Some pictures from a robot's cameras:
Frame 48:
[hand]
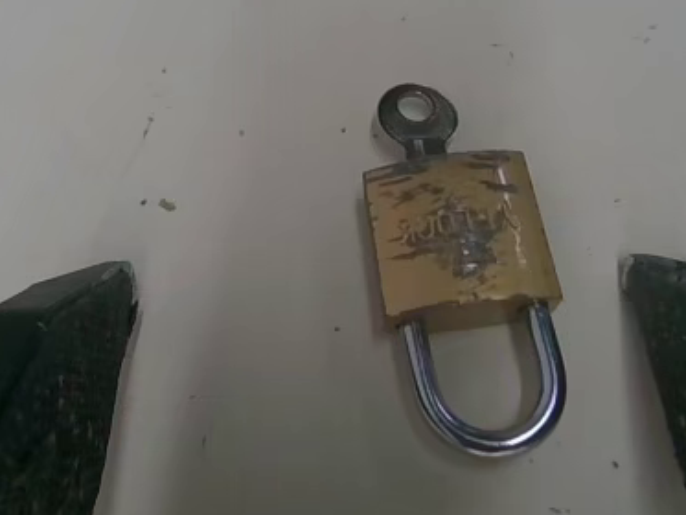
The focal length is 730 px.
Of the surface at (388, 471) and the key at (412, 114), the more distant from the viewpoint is the key at (412, 114).
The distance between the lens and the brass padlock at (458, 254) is 97 millimetres.
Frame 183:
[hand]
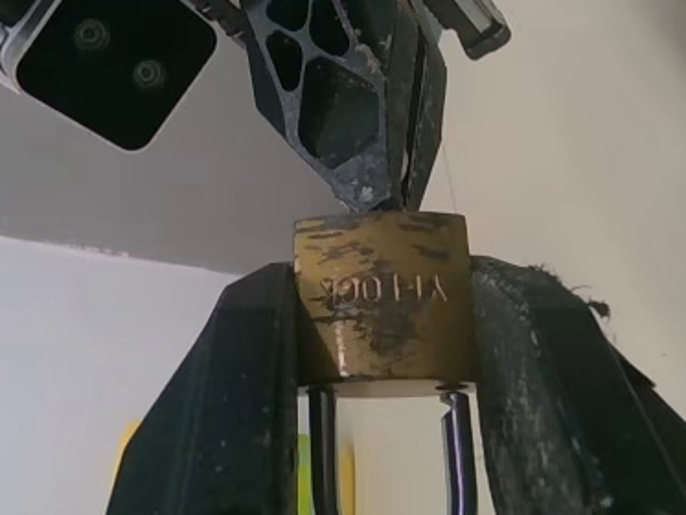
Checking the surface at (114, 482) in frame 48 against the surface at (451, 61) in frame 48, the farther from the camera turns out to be the surface at (451, 61) in frame 48.
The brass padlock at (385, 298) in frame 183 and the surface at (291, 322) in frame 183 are 14 millimetres apart.
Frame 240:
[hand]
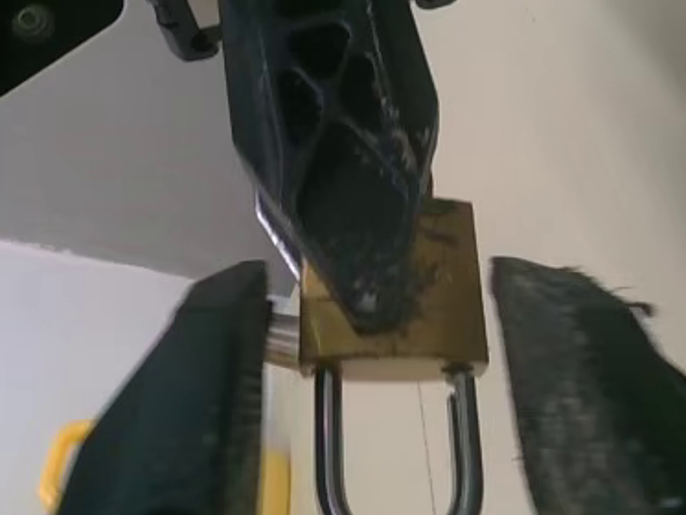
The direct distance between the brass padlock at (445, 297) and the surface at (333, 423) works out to 25 millimetres.
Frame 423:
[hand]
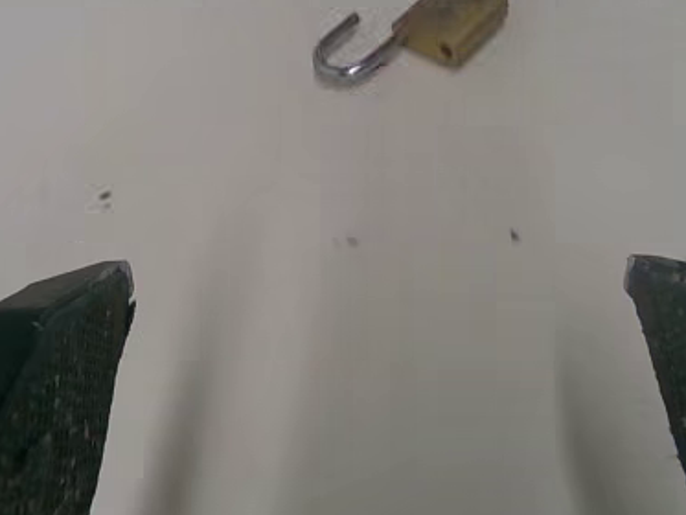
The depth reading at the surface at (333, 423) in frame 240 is 109 millimetres.
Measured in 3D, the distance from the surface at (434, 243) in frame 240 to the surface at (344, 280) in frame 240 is 15 millimetres.
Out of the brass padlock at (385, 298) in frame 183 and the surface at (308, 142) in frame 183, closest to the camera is the brass padlock at (385, 298) in frame 183.
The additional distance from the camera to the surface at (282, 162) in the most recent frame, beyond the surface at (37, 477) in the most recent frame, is 114 millimetres.
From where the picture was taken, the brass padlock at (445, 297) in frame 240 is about 104 millimetres away.
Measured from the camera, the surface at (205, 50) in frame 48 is 126 millimetres away.
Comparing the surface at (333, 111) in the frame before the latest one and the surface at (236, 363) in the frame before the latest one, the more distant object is the surface at (333, 111) in the frame before the latest one.
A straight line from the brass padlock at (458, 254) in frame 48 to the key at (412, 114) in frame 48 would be 30 millimetres long.
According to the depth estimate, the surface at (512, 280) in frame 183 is 86 millimetres from the camera.
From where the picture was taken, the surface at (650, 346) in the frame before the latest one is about 76 millimetres away.
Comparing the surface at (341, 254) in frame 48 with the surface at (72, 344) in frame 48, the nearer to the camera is the surface at (72, 344) in frame 48.
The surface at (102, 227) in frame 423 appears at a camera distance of 183 millimetres.
